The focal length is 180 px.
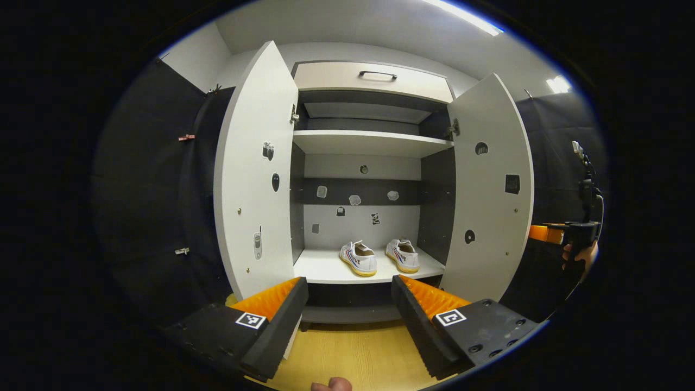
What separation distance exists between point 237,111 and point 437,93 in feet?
1.911

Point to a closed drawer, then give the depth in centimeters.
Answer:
(374, 79), 42.0 centimeters

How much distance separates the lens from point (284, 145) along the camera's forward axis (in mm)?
371

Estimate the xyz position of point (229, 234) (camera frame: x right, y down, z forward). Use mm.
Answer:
(-142, 52, 172)

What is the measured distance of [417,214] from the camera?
72.8 centimetres

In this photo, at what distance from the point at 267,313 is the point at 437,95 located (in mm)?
678

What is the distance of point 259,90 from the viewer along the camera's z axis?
20.4 centimetres

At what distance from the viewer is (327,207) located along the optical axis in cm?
69.7

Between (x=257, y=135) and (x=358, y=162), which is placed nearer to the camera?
(x=257, y=135)

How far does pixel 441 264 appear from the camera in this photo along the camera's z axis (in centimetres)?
47.4

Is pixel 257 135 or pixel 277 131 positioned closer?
pixel 257 135

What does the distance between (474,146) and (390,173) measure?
397 millimetres

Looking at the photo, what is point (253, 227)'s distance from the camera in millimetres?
237

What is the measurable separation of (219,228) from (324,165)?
0.561 metres

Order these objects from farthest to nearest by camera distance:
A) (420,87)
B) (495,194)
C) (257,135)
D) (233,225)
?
(420,87)
(495,194)
(257,135)
(233,225)

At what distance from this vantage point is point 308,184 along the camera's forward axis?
686mm

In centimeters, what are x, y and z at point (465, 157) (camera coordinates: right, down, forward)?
(32.7, -12.3, 38.5)

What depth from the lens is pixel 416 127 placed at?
697 millimetres
